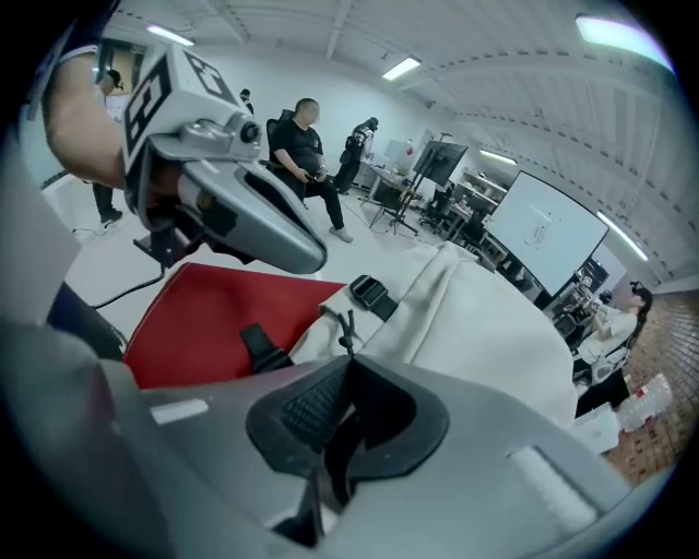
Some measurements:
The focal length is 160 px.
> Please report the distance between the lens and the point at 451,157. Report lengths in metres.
The camera is 1.94 m from the point at 451,157.
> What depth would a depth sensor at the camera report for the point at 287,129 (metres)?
Roughly 1.16 m from the viewpoint.
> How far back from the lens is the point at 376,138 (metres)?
Its depth is about 3.25 m.
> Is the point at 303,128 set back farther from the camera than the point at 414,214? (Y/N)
N
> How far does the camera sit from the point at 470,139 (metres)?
Looks like 3.23 m.
